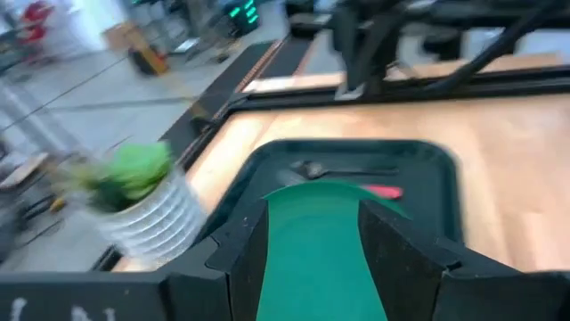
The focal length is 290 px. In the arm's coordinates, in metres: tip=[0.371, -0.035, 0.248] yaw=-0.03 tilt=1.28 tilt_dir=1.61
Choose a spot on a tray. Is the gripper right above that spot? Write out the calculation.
Tray: pixel (426, 178)
Where the gripper would land: below the picture
Offset right in the picture ≈ 0.151 m
Offset up in the picture ≈ 0.260 m
Picture right, in the arm's axes = (cos(yaw), sin(yaw)) = (cos(-0.03), sin(-0.03)) = (1.000, -0.030)
Picture up, in the arm's axes = (-sin(yaw), cos(yaw)) = (0.030, 1.000)
Move = offset right * picture right + offset up * picture up = 0.151 * (1.000, -0.030) + 0.260 * (0.030, 1.000) = (0.159, 0.255) m
Goal = tip + move = (0.371, -0.035) + (0.159, 0.255) = (0.530, 0.220) m
Distance to move = sqrt(0.159^2 + 0.255^2) = 0.301 m
Lined up (within 0.02 m)? 0.301 >= 0.02, so no
